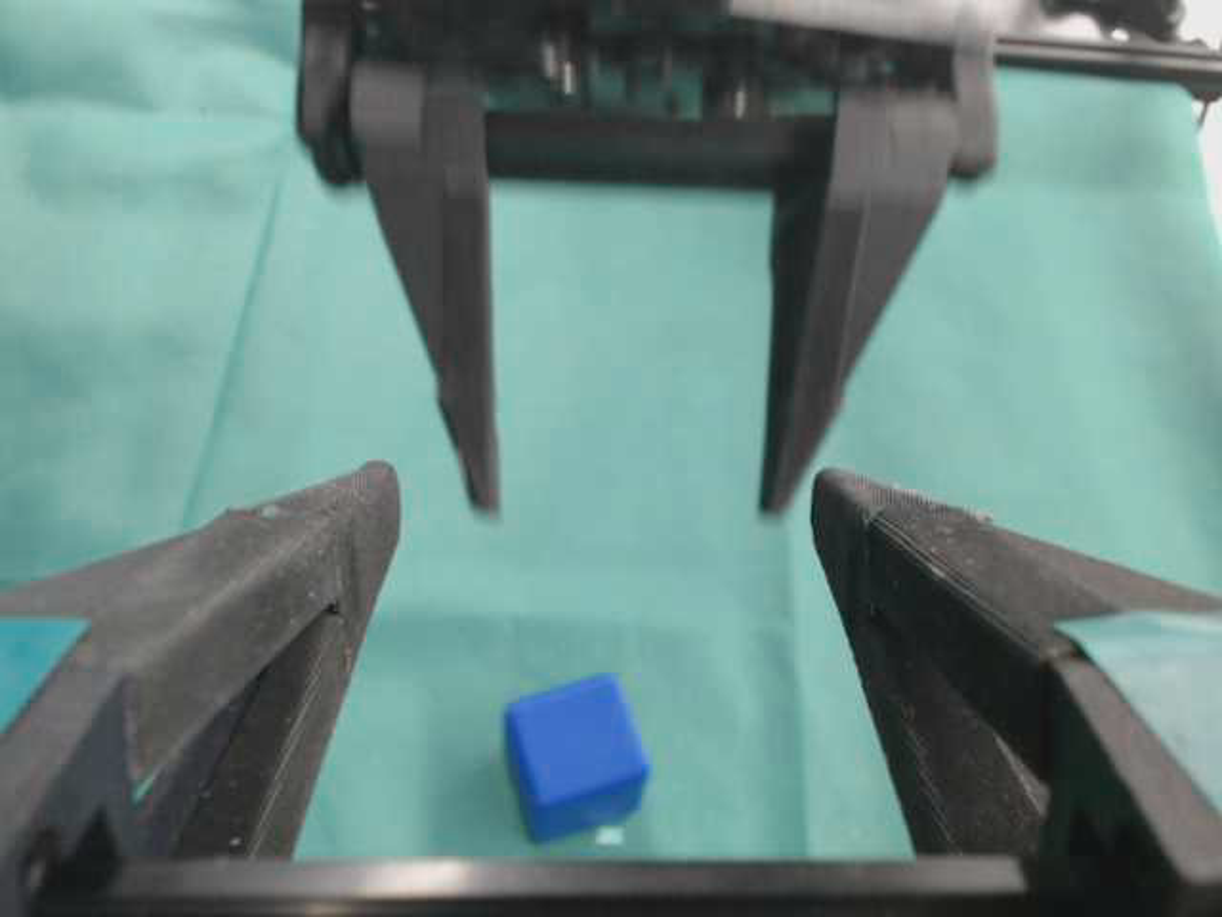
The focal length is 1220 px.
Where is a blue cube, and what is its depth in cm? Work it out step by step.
Pixel: (575, 755)
Endpoints: (555, 691), (596, 826)
Size in pixels = sqrt((596 - 555)^2 + (826 - 691)^2) = 141 px
Real size ≈ 5.0 cm
Depth = focal length * real size / size in pixels = 1220 * 5.0 / 141 = 43.3 cm
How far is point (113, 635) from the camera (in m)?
0.097
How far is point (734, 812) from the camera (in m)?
0.432
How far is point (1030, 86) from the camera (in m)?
0.663
